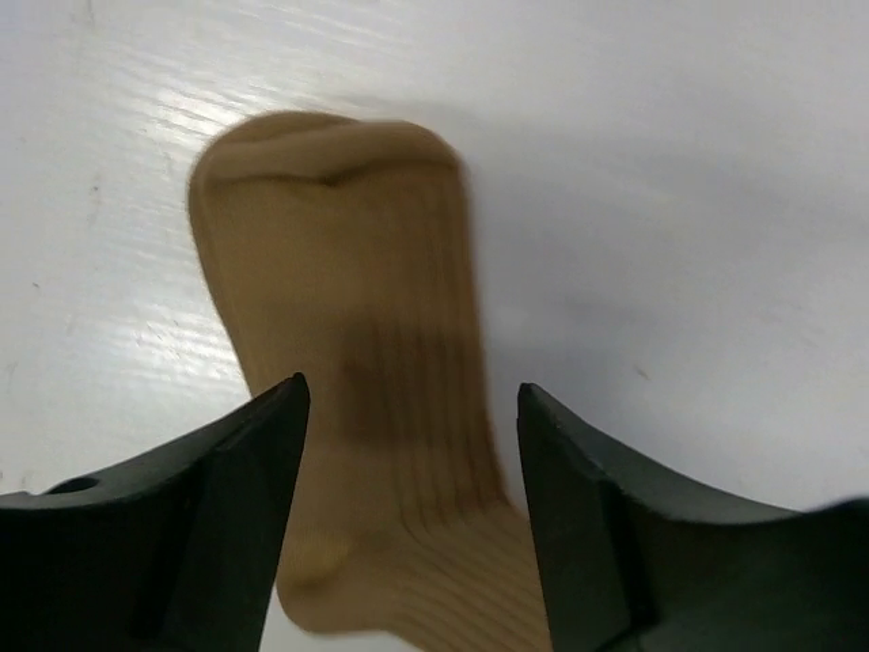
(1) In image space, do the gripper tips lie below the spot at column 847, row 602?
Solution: No.
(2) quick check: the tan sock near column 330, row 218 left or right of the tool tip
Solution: Confirmed: left.
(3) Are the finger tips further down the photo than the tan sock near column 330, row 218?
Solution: Yes.
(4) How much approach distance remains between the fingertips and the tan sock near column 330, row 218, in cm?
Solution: Estimated 4.7 centimeters.
